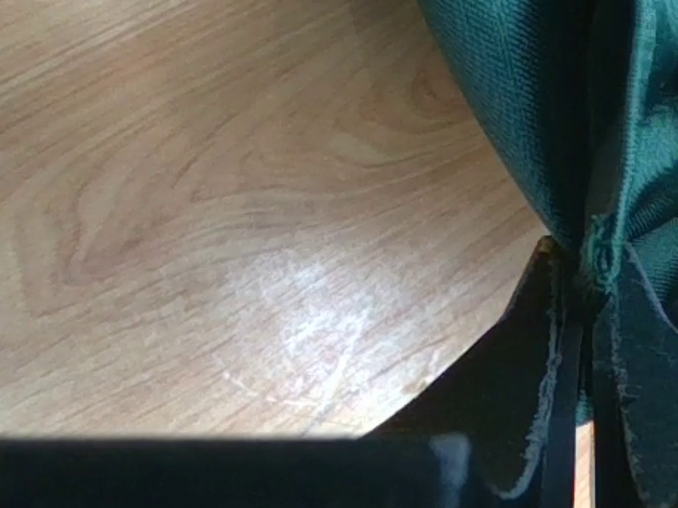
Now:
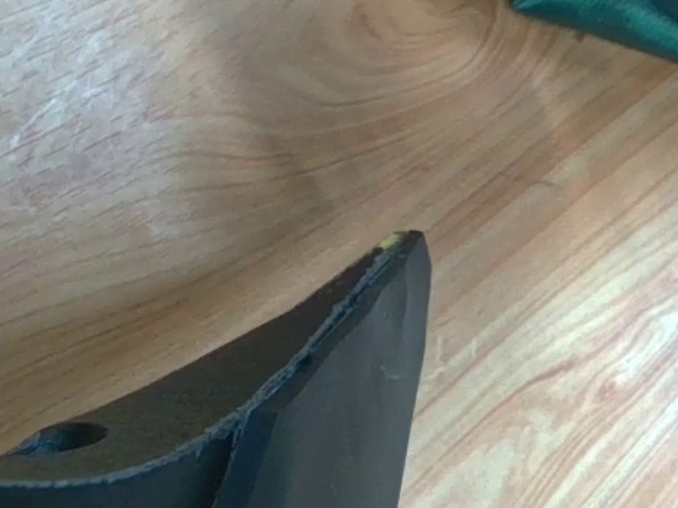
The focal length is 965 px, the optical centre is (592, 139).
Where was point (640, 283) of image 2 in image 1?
hidden
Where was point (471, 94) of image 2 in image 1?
hidden
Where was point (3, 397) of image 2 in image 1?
hidden
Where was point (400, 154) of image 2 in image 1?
[435, 200]
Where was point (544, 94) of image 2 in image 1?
hidden
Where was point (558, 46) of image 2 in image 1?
hidden
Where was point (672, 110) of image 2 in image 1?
out of view
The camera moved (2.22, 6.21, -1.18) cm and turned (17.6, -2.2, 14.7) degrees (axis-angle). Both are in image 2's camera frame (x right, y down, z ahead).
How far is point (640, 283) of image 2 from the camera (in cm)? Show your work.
Match in image 1: hidden, so can't triangulate
Depth by eye ≈ 21.3 cm
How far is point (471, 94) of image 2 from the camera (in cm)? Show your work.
Match in image 1: hidden, so can't triangulate
Depth by eye ≈ 17.7 cm
